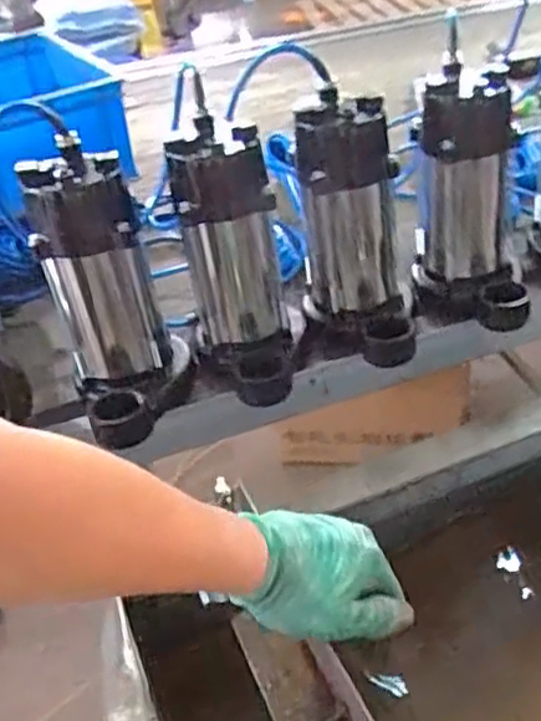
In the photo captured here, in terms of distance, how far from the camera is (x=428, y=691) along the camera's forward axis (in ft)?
2.361

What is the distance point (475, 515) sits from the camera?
2.400 feet

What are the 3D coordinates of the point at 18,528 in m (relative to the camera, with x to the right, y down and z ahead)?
(-0.111, 0.075, 0.341)

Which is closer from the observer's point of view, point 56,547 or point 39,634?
point 56,547

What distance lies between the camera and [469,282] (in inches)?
33.15

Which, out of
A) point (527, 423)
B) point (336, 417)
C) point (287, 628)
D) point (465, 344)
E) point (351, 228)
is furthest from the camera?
point (336, 417)

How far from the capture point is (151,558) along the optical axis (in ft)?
1.293

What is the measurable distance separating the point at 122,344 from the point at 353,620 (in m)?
0.420

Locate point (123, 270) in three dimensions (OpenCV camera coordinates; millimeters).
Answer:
(-134, -82, 729)

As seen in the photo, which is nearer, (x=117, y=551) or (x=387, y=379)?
(x=117, y=551)

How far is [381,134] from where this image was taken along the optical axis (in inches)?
29.34

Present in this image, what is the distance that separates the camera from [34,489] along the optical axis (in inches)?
13.49

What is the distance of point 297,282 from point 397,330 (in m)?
0.206

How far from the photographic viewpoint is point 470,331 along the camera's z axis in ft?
2.763

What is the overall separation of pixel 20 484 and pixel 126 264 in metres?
0.411

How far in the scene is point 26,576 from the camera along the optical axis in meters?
0.355

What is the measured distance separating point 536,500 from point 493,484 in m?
0.045

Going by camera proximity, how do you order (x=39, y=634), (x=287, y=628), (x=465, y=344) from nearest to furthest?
(x=287, y=628) < (x=465, y=344) < (x=39, y=634)

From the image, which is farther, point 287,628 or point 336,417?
point 336,417

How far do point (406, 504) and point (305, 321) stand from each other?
0.251m

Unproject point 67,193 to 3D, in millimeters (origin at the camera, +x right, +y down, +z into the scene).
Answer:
(-171, -140, 680)

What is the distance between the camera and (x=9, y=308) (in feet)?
3.280

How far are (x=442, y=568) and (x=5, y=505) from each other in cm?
51.3
